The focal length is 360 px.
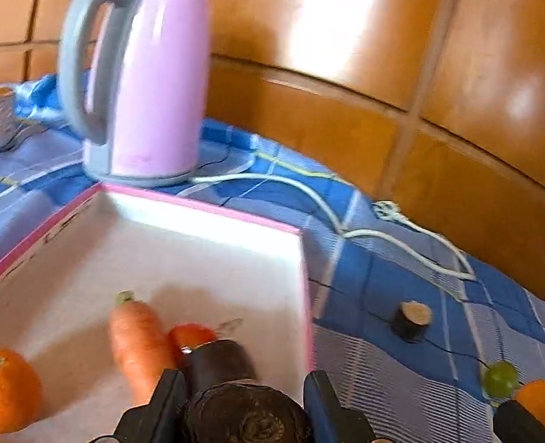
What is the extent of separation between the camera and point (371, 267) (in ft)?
1.153

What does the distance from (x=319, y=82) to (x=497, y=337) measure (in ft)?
1.374

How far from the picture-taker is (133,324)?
16.2 centimetres

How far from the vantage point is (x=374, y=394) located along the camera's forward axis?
0.206 meters

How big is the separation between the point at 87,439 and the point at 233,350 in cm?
8.3

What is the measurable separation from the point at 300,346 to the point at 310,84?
1.401 ft

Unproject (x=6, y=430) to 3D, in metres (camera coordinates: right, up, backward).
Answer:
(-0.113, -0.083, -0.098)

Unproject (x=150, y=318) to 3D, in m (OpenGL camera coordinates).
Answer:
(-0.062, -0.049, -0.169)

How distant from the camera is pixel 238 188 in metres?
0.442

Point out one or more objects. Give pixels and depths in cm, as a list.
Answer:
- pink kettle (142, 79): 32.6 cm
- pink tray (307, 321): 20.3 cm
- carrot (139, 345): 15.3 cm

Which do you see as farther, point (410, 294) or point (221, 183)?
point (221, 183)

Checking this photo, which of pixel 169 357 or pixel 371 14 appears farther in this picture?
pixel 371 14

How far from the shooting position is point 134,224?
0.975ft

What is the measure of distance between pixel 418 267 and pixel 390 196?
0.173 metres

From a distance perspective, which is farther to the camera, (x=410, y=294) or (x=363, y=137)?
(x=363, y=137)

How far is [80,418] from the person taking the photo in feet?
0.426

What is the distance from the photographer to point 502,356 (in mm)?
297

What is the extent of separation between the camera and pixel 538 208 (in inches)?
18.50
